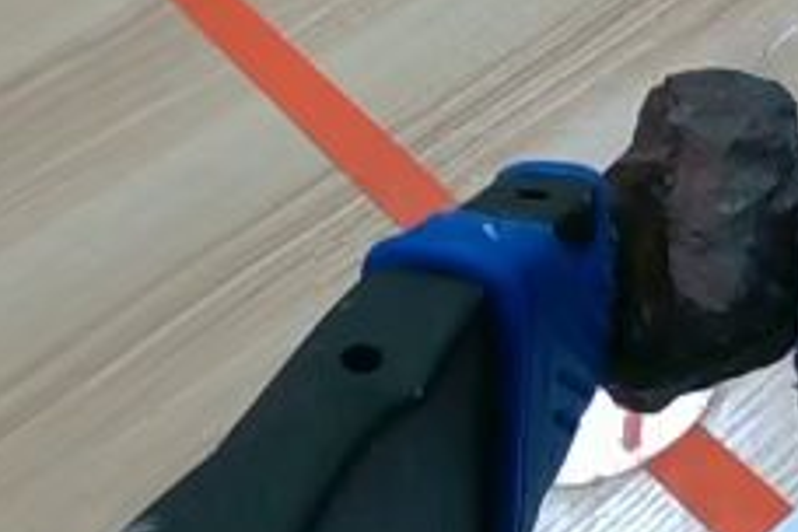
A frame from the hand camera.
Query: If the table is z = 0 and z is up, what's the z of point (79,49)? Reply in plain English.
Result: Measured up from the table, point (79,49) is at 0.0 centimeters.
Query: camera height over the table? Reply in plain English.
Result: The lens's height over the table is 31.8 centimeters.
